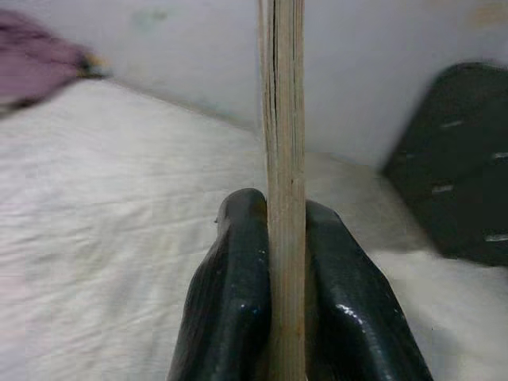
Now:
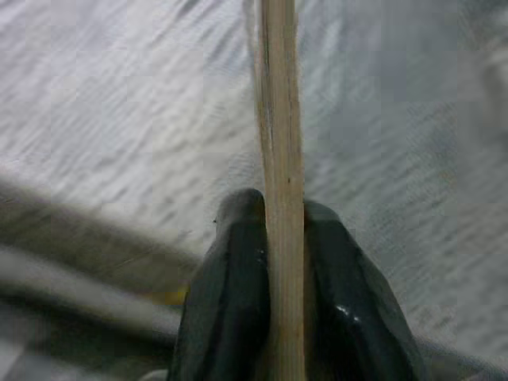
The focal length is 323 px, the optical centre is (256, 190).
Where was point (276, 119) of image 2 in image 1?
moved
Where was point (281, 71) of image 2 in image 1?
moved
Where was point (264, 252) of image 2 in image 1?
on the gripper
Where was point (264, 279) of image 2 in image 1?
on the gripper
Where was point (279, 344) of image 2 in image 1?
on the gripper
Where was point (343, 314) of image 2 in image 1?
on the gripper
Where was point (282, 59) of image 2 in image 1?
moved
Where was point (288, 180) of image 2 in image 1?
moved
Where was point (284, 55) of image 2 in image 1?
moved
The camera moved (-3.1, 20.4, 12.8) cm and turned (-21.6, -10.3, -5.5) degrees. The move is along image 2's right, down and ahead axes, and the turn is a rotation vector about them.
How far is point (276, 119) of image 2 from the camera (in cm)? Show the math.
Match in image 1: it moved, so can't triangulate
Estimated depth ≈ 7.2 cm
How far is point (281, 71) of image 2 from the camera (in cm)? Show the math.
Match in image 1: it moved, so can't triangulate
Estimated depth ≈ 7.3 cm
